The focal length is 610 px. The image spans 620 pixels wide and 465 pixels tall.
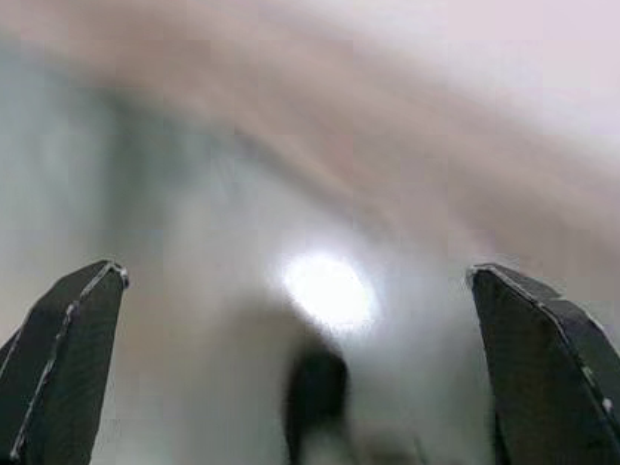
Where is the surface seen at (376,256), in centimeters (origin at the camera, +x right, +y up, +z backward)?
(7.0, -2.6, -66.0)

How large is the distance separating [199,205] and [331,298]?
0.18 metres

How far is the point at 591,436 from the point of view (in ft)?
0.25

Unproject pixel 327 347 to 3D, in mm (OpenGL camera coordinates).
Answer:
(17, -122, -650)

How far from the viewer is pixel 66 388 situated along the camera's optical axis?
7.9 cm

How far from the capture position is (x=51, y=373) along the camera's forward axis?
0.245ft

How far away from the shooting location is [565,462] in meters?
0.08

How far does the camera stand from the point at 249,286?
2.124 feet

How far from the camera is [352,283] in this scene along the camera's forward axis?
0.66m

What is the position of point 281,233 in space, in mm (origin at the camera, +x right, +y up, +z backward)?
(-33, -1, -662)

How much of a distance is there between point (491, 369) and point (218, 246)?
0.57 m

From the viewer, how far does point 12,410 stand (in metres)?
0.07

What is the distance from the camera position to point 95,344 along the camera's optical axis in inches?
3.60

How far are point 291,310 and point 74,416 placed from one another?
56.9 cm

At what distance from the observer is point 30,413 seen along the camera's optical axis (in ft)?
0.23

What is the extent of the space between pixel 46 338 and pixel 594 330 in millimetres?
73
